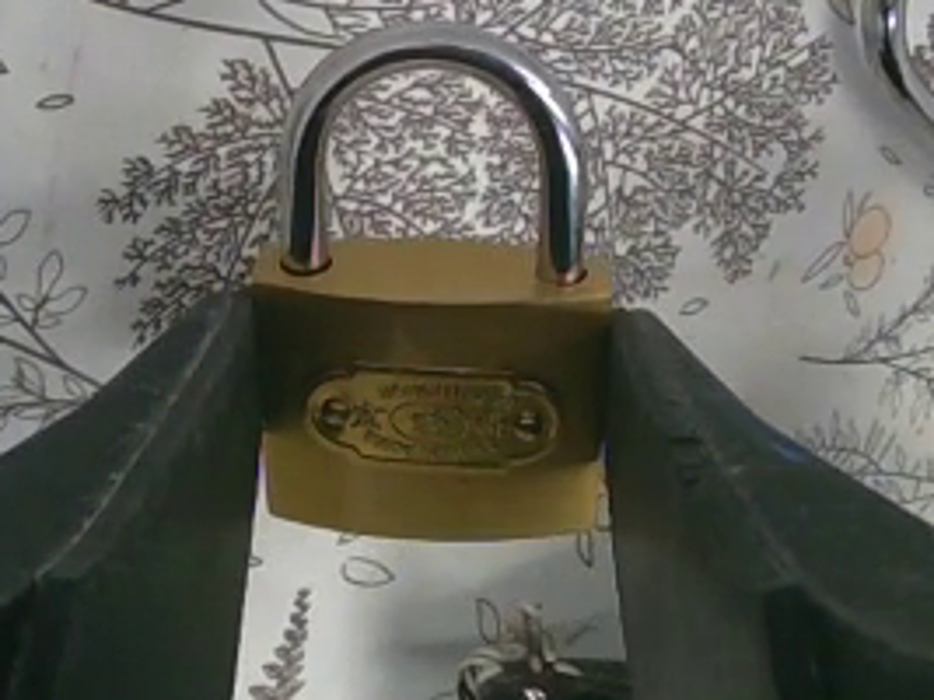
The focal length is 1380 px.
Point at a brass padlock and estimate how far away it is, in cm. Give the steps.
Position in the image: (428, 365)
Edges: (432, 26), (432, 537)
Span in pixels = 537 - 26 = 511 px
Actual span ~ 5.5 cm
Distance from the camera = focal length * actual span / span in pixels = 1380 * 5.5 / 511 = 14.9 cm
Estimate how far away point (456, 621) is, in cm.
21.5
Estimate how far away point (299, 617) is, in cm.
19.7
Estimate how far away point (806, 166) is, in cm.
22.7
